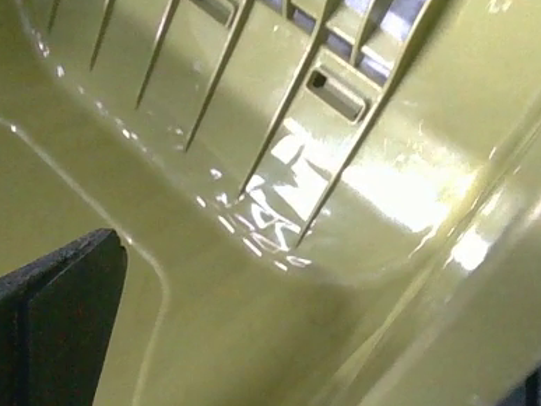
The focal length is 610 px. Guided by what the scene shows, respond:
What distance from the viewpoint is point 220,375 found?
21.9cm

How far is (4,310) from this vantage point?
10.2cm

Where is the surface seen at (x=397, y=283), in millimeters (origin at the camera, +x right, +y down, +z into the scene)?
(49, 31, 232)

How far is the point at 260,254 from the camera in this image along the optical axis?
0.859 ft

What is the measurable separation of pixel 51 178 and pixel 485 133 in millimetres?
172

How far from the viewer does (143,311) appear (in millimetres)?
227

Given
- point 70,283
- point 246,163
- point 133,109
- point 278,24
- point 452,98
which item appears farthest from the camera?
point 133,109

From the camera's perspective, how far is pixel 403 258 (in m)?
0.231

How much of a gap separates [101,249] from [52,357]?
3.3 centimetres

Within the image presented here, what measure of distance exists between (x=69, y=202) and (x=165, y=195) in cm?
4.0

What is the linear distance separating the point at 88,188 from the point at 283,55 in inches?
3.90

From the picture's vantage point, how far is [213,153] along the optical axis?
0.865 feet

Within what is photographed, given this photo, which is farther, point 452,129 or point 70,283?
point 452,129

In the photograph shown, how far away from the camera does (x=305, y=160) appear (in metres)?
0.238

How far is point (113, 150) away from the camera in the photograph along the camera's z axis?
0.276 metres

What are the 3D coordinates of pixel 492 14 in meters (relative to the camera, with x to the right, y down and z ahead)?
(0.070, -0.060, 0.185)

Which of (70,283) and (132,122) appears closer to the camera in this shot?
(70,283)

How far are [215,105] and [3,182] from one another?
0.290ft

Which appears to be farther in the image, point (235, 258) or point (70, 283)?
point (235, 258)

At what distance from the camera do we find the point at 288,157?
0.242 meters

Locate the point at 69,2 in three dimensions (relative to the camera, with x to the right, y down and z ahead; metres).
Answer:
(-0.092, -0.092, 0.279)

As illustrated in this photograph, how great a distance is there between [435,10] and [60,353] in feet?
0.496

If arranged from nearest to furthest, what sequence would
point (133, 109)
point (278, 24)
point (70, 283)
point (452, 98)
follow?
point (70, 283) < point (452, 98) < point (278, 24) < point (133, 109)
